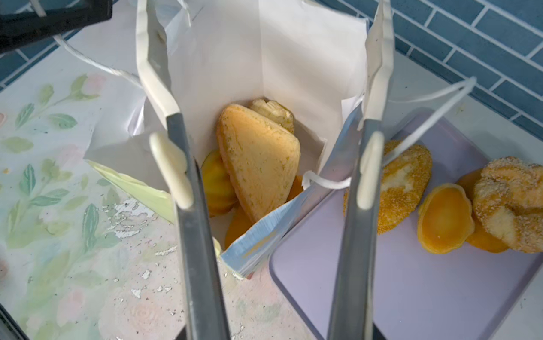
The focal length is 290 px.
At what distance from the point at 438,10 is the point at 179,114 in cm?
52.2

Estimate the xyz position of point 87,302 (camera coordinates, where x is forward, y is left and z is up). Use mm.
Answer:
(404, 254, -172)

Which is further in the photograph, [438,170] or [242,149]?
[438,170]

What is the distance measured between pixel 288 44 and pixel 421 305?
370 mm

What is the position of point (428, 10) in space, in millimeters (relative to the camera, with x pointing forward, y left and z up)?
(474, -259, 247)

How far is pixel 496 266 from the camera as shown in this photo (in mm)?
425

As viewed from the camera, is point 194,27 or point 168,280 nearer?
point 194,27

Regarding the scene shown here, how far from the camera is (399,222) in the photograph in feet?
1.353

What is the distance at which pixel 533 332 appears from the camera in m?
0.400

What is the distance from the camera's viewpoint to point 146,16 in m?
0.122

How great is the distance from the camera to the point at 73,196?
453 mm

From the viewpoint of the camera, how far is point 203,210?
0.081m

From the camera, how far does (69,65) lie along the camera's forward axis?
53.6 centimetres

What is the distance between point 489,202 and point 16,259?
25.90 inches

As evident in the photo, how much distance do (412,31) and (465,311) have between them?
0.432 m

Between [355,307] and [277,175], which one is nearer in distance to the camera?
[355,307]

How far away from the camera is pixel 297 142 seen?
0.313m
